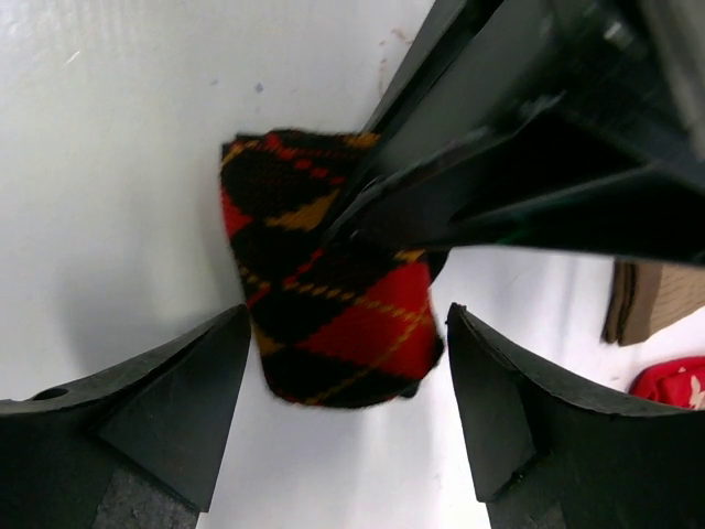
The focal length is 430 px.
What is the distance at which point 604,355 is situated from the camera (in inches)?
10.93

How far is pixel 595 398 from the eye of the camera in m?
0.073

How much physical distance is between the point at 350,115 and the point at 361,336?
0.255 feet

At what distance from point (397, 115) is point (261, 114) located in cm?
5.8

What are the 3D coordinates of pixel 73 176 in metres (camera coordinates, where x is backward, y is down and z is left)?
(-0.116, -0.023, 0.078)

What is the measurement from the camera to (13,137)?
0.108 m

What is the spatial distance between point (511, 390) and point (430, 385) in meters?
0.128

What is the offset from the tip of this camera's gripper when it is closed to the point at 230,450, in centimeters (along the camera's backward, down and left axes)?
(-1.5, 5.3, 4.5)

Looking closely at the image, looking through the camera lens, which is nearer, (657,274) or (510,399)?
(510,399)

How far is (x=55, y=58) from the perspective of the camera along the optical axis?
107 mm

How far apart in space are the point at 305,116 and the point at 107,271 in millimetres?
77

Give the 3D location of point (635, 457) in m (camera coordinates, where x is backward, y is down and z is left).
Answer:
(-0.050, 0.023, -0.032)

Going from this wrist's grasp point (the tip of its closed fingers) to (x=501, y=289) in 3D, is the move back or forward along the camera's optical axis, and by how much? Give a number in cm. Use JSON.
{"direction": "forward", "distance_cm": 6.2}

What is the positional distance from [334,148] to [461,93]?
0.045 m

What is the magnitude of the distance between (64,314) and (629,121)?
14.3 centimetres

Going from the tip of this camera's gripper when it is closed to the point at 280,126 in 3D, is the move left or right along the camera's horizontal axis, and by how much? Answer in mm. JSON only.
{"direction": "left", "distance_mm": 21}

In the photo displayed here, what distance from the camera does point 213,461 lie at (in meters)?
0.116

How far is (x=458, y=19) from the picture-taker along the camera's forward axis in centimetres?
7.6

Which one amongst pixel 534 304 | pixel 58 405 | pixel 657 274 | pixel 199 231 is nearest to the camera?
pixel 58 405

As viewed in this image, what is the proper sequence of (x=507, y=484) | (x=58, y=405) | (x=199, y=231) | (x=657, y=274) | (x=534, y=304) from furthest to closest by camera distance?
(x=657, y=274) > (x=534, y=304) > (x=199, y=231) > (x=507, y=484) > (x=58, y=405)

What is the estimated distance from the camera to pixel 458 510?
0.250 m

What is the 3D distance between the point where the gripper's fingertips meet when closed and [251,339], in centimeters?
3.6

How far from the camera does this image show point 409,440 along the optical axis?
211 mm

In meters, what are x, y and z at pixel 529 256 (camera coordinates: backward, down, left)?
(-0.214, -0.003, -0.083)

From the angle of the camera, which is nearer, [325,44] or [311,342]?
[311,342]

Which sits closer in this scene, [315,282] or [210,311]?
[315,282]

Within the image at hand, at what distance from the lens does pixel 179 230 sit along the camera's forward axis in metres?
0.133
